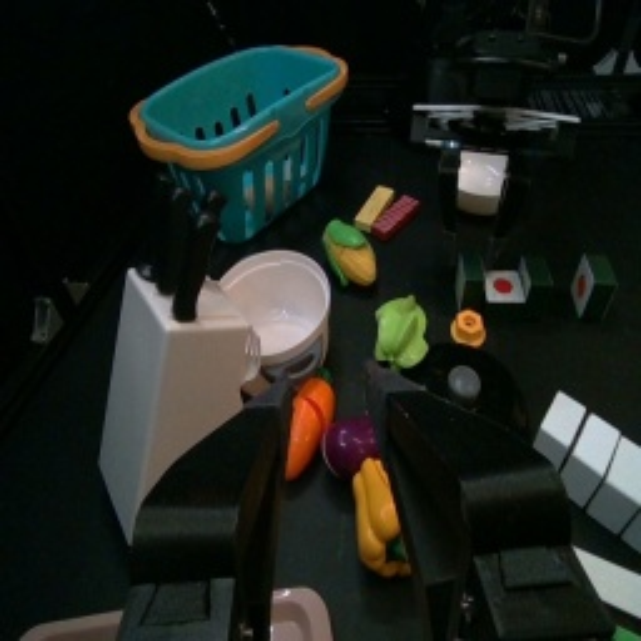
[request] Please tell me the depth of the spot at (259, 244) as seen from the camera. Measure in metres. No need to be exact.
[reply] 0.57
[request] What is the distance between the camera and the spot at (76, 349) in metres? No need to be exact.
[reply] 0.47
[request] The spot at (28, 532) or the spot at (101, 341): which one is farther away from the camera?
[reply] spot at (101, 341)
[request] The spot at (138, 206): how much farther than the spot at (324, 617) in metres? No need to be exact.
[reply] 0.35
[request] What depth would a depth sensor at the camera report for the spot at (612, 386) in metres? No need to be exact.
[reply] 0.39
